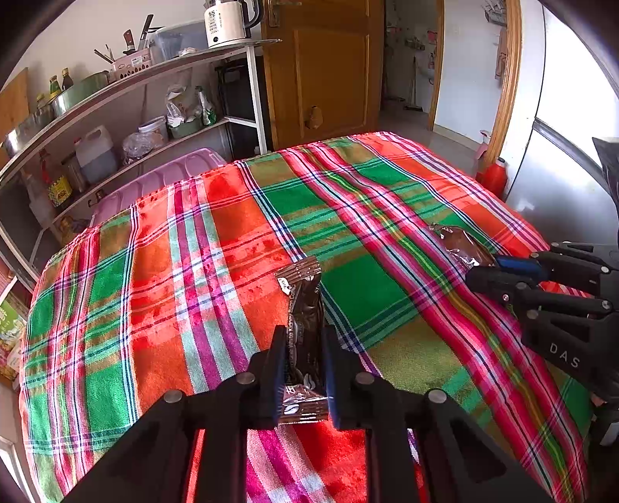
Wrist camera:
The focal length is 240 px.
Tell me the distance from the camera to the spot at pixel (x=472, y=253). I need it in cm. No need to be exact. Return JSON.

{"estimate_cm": 15}

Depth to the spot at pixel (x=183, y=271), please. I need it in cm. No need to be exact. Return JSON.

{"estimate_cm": 15}

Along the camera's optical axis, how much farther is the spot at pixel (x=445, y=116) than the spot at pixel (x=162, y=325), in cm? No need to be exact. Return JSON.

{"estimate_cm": 171}

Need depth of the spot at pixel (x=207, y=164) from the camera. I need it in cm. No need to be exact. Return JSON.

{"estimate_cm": 72}

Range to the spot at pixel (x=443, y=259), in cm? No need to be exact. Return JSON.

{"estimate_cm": 16}

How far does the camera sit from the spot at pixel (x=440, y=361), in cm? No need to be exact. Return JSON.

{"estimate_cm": 11}

